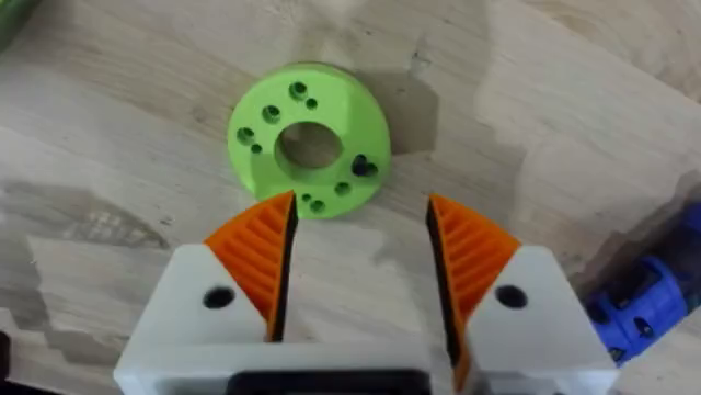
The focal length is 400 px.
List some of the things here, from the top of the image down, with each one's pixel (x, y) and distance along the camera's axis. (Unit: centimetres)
- green object: [330, 97], 20.2 cm
- blue plastic part: [636, 307], 25.4 cm

